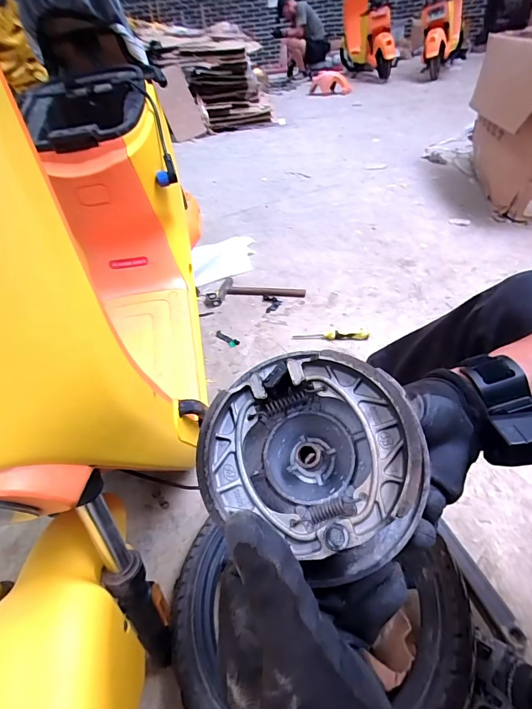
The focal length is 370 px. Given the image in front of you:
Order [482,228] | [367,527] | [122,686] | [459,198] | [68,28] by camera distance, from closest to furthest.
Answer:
[367,527] < [122,686] < [68,28] < [482,228] < [459,198]

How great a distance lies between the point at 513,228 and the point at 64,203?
1.49m

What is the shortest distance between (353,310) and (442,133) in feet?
6.18

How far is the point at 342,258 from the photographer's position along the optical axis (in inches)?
52.25

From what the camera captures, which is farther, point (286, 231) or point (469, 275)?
point (286, 231)

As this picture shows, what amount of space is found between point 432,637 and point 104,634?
36.3 cm

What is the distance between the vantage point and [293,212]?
169.9 cm

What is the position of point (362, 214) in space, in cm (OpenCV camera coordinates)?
(41.8, -60.9, 159.9)

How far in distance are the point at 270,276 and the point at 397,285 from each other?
0.41 m

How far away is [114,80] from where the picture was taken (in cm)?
81.0

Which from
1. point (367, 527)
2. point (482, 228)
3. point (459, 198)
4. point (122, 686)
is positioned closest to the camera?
point (367, 527)

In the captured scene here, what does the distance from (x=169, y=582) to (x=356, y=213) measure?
1.52 meters

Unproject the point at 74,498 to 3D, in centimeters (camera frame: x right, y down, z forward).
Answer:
(-14.3, 10.7, 27.5)

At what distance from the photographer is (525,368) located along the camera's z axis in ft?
0.92

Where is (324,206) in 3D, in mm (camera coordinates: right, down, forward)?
(272, -684, 1702)

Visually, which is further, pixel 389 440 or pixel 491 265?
pixel 491 265

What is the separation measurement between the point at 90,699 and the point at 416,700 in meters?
0.33

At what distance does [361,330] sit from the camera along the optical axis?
0.98m

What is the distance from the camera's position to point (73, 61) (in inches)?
33.78

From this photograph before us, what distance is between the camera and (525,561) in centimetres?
57.4

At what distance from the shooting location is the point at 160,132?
29.97 inches

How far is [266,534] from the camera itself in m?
0.16
